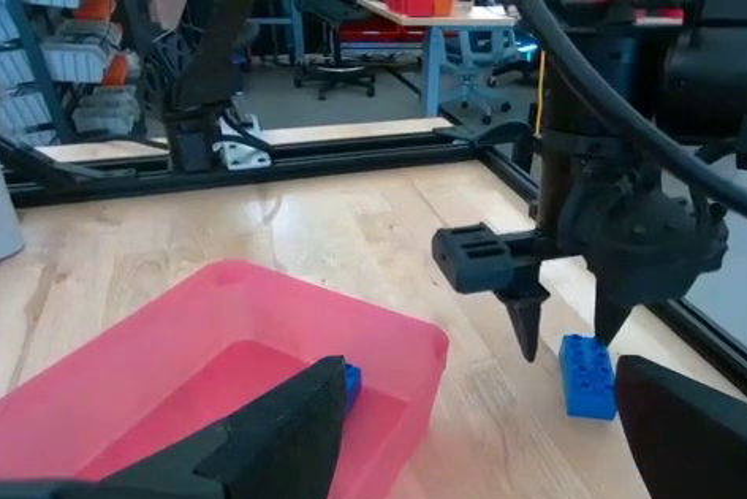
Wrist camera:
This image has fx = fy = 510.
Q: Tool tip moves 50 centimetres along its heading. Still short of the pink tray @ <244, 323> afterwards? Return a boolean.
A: false
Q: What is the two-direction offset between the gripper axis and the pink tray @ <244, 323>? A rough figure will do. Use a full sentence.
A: The sideways and vertical offset from the gripper's axis to the pink tray @ <244, 323> is 15 centimetres to the left and 10 centimetres down.
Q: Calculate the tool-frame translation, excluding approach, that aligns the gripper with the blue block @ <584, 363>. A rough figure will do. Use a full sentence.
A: The in-plane displacement from the gripper axis to the blue block @ <584, 363> amounts to 10 centimetres to the right and 12 centimetres down.
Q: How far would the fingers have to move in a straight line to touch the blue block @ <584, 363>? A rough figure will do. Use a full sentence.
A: From the end effector fingertips to the blue block @ <584, 363> it is 27 centimetres.
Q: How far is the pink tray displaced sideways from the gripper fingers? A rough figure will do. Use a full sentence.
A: Seen from the wrist camera, the pink tray is offset from the fingertips by 15 centimetres to the left.
